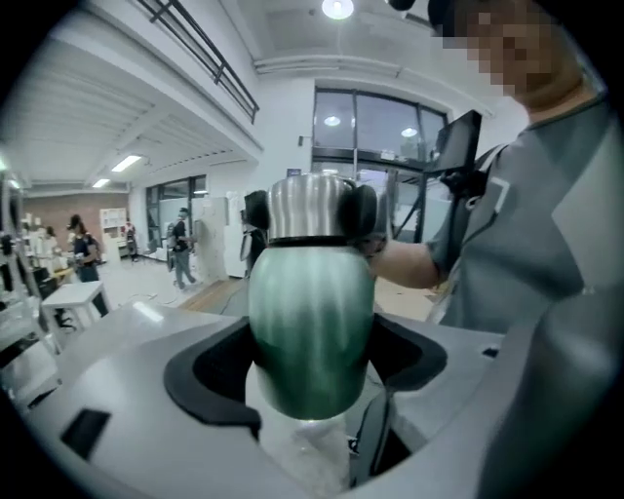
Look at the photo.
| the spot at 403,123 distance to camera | 8.4 feet |
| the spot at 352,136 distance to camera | 9.1 feet |
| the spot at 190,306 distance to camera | 5.9 feet |
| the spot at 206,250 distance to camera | 9.2 feet |
